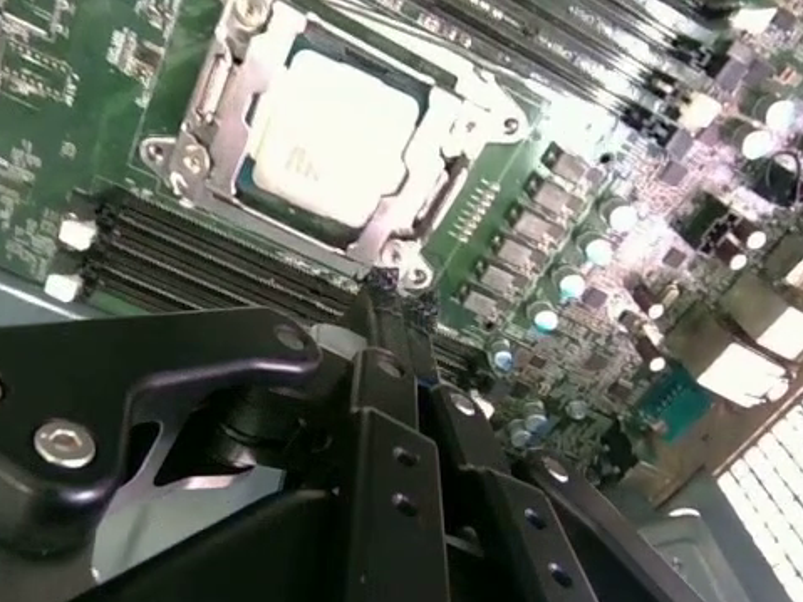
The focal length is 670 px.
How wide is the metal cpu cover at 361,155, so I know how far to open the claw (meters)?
I'd estimate 0.083 m.
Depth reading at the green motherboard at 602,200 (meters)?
The green motherboard at 602,200 sits about 0.210 m away.
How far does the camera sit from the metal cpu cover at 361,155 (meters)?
Depth: 0.197 m.
